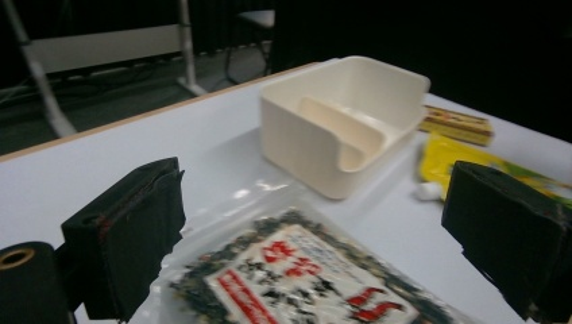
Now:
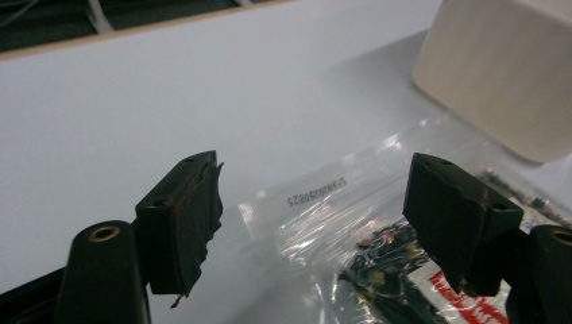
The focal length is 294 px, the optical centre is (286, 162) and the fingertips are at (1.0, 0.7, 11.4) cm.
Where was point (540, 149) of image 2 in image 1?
[332, 190]
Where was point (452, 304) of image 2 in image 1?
[226, 289]
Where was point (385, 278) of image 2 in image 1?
[195, 281]
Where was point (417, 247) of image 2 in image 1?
[217, 261]
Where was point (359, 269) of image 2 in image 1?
[182, 279]
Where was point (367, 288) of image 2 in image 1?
[183, 288]
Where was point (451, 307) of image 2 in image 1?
[225, 291]
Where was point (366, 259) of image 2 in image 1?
[187, 273]
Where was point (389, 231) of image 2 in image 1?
[205, 255]
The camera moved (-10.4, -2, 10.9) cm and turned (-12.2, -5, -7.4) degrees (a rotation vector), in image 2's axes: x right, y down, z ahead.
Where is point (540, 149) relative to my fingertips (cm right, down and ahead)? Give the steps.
Same point in image 1: (332, 190)
Lens distortion: small
Without the rotation = (332, 190) rotated by (12.2, 5, 7.4) degrees = (359, 135)
Shift in x = 359 - 540 = -181 px
Pixels from centre = 359 - 286 = 73 px
Depth = (focal length * move right - pixels from centre * move ahead) / shift = (294 * (-10.4) - 73 * 10.9) / (-181) = (-3057.6 - 795.7) / (-181) = -3853.3 / (-181) = 21.3 cm
Right of the camera ~ 18.6 cm
Down from the camera ~ -1.0 cm
Offset = (right, down, depth) - fingertips = (18.6, -1.0, 21.3) - (1.0, 0.7, 11.4) = (17.6, -1.7, 9.9) cm
Between the fingers? no
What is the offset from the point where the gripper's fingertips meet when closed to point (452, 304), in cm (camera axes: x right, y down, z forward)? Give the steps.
Same point in image 1: (226, 289)
Lens distortion: small
Without the rotation = (226, 289) rotated by (12.2, 5, 7.4) degrees = (244, 213)
Shift in x = 244 - 452 = -208 px
Pixels from centre = 244 - 286 = -42 px
Depth = (focal length * move right - pixels from centre * move ahead) / shift = (294 * (-10.4) - (-42) * 10.9) / (-208) = (-3057.6 - (-457.8)) / (-208) = -2599.8 / (-208) = 12.5 cm
Right of the camera ~ 7.2 cm
Down from the camera ~ 6.1 cm
Offset = (right, down, depth) - fingertips = (7.2, 6.1, 12.5) - (1.0, 0.7, 11.4) = (6.2, 5.4, 1.1) cm
Between the fingers? no
